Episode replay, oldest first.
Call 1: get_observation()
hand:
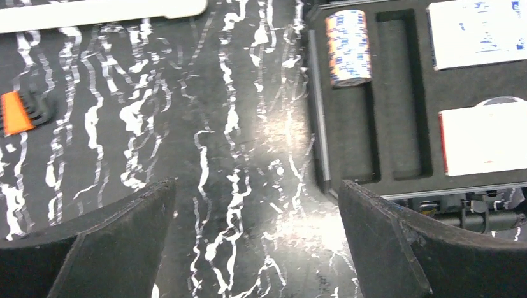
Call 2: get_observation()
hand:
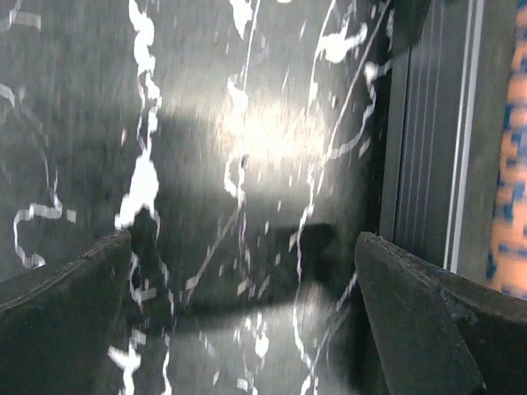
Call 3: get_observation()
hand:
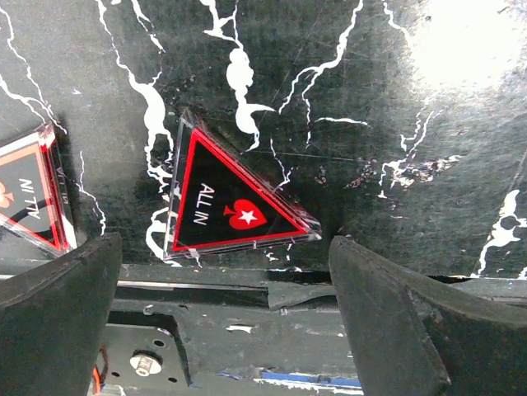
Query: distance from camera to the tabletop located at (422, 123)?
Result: The tabletop located at (422, 123) has a depth from the camera of 4.8 inches.
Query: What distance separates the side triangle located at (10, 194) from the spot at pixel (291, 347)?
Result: The distance separating the side triangle located at (10, 194) and the spot at pixel (291, 347) is roughly 6.5 inches.
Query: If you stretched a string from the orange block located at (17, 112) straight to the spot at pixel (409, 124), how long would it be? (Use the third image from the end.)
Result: distance from the orange block located at (17, 112) to the spot at pixel (409, 124) is roughly 18.4 inches
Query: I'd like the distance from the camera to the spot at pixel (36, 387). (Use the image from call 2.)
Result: The depth of the spot at pixel (36, 387) is 3.3 inches.
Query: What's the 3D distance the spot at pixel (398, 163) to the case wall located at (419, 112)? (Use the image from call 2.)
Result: The straight-line distance between the spot at pixel (398, 163) and the case wall located at (419, 112) is 0.8 inches.
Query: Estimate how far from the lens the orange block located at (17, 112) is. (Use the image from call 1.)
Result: As far as I can tell, the orange block located at (17, 112) is 13.2 inches from the camera.
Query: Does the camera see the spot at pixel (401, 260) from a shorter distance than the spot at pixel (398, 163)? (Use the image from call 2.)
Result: yes
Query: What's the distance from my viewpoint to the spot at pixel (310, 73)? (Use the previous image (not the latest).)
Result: The camera is separated from the spot at pixel (310, 73) by 6.2 inches.
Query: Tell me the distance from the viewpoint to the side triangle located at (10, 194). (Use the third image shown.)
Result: The distance between the lens and the side triangle located at (10, 194) is 5.6 inches.
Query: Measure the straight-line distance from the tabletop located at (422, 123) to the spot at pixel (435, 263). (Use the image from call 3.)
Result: The direct distance between the tabletop located at (422, 123) and the spot at pixel (435, 263) works out to 2.6 inches.
